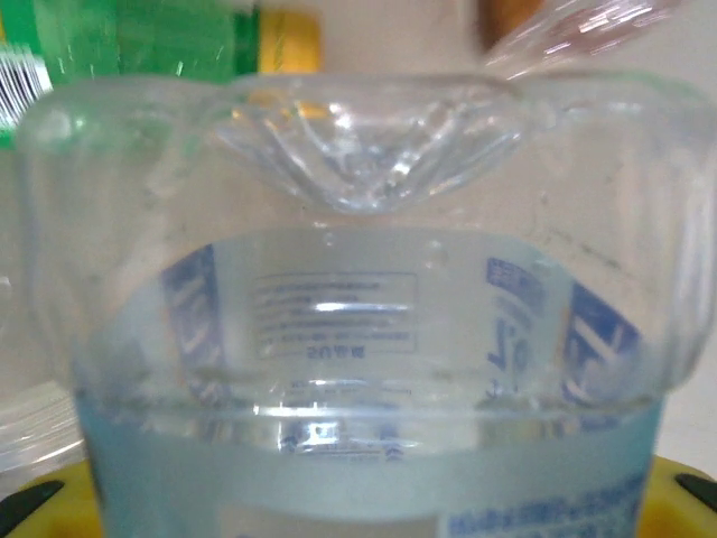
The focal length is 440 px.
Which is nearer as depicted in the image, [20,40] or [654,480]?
[654,480]

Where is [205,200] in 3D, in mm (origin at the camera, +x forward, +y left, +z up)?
(155, 54, 24)

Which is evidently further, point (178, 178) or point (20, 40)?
point (178, 178)

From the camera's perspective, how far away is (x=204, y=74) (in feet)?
0.378

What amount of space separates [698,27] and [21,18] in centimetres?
20.5

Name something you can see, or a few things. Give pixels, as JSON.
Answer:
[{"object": "clear blue-labelled bottle", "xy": [359, 371]}]

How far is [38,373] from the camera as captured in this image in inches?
6.17

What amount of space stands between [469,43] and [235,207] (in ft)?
0.327

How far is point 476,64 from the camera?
0.503 ft

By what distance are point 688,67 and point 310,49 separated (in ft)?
0.459

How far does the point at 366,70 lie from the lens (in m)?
0.150

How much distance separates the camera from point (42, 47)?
0.306 ft

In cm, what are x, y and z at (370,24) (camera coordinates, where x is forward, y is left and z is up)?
(14.8, -0.4, 8.3)

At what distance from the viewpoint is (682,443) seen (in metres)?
0.184

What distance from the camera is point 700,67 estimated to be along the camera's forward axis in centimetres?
15.9

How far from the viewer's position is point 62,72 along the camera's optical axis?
0.097 m

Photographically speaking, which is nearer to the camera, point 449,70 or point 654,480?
point 654,480

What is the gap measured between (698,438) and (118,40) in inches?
9.77
